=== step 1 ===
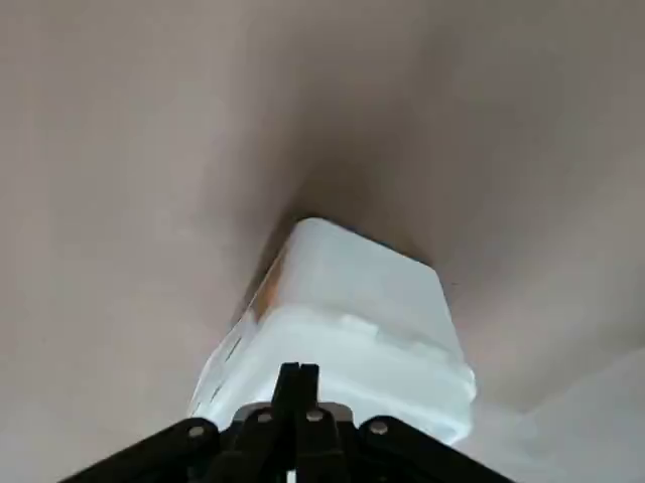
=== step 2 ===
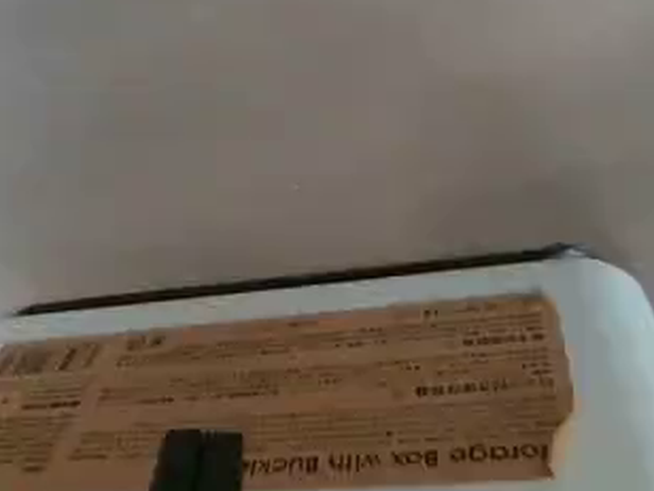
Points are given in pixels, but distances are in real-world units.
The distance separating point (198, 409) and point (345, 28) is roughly 10 centimetres.
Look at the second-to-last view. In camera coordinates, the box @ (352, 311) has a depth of 24 centimetres.
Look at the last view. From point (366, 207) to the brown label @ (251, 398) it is 6 centimetres.
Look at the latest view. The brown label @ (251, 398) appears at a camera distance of 19 centimetres.
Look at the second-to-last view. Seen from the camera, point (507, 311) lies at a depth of 37 centimetres.
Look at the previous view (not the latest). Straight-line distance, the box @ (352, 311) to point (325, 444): 15 centimetres.
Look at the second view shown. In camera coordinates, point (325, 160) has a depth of 22 centimetres.
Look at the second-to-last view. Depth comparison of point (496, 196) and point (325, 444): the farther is point (496, 196).
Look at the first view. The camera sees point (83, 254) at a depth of 35 centimetres.
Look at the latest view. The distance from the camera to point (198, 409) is 19 centimetres.
